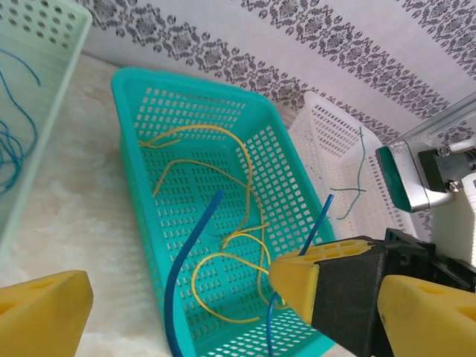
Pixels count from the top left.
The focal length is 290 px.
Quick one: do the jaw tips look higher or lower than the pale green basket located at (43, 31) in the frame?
Lower
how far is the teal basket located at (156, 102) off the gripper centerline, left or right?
Left: 10.2 centimetres
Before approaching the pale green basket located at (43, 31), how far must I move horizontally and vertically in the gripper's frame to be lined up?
Left: 25.0 centimetres, up: 8.1 centimetres
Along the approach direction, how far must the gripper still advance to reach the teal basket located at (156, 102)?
31.3 centimetres
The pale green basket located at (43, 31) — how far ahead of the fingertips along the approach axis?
35.2 centimetres
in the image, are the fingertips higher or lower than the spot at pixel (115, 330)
Higher
